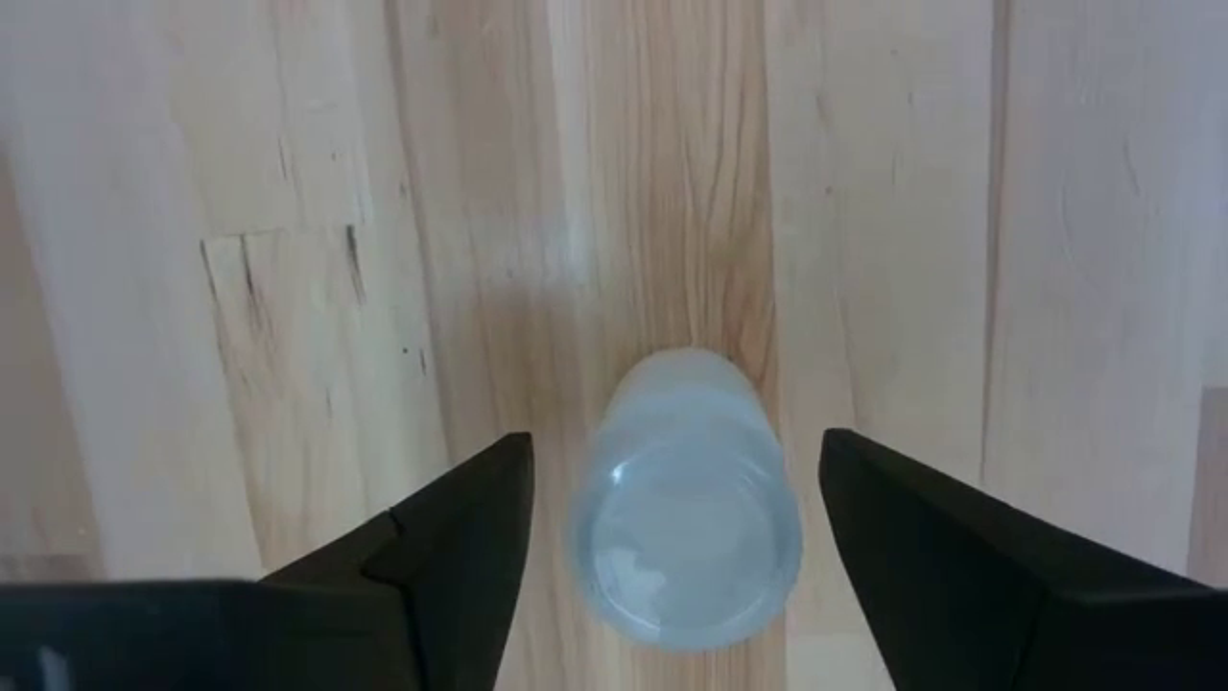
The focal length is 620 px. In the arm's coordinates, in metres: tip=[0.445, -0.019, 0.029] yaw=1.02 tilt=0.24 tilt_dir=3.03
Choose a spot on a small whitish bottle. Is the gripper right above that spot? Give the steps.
Small whitish bottle: at (687, 523)
Spot straight below the gripper: (677, 460)
Gap right in the image ≈ 0.003 m
Gap up in the image ≈ 0.002 m
Image right, in the arm's axes = (cos(yaw), sin(yaw)) = (cos(1.02), sin(1.02)) = (0.523, 0.852)
Image up, in the arm's axes = (-sin(yaw), cos(yaw)) = (-0.852, 0.523)
Move = gap right * image right + gap up * image up = 0.003 * (0.523, 0.852) + 0.002 * (-0.852, 0.523) = (0.000, 0.004) m
New position = tip + move = (0.445, -0.019) + (0.000, 0.004) = (0.445, -0.015) m
Length of the move = sqrt(0.000^2 + 0.004^2) = 0.004 m
Lined up (within 0.02 m)? 0.004 < 0.02, so yes
